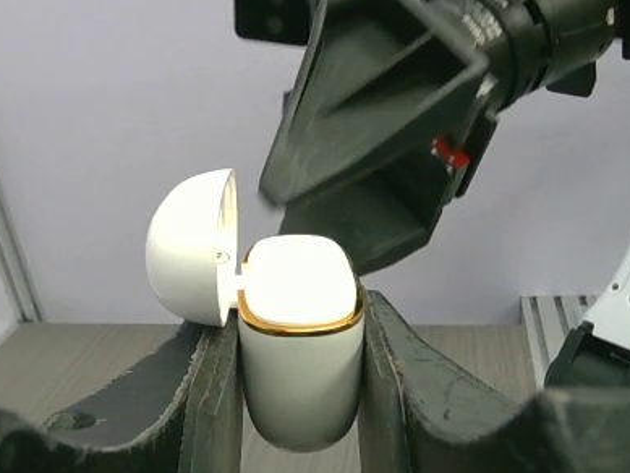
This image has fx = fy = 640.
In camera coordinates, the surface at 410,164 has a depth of 268 millimeters.
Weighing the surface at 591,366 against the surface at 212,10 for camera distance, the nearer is the surface at 591,366.
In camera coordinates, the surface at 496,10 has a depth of 265 millimeters.
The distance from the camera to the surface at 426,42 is 213 millimeters.
